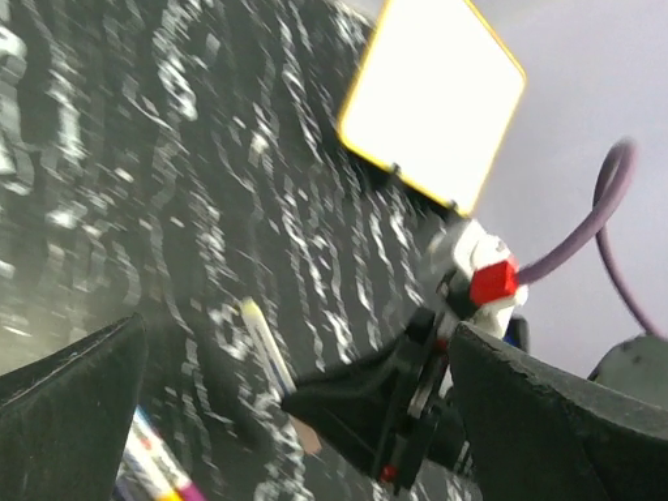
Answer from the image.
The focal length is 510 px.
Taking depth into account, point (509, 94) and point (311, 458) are 54.1cm apart.
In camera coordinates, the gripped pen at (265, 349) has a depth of 37.7cm.
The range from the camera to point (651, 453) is 6.4cm.
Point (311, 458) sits 40.7cm from the camera.
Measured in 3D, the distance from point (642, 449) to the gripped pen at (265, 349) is 32.8cm.
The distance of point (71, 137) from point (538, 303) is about 69.8cm.
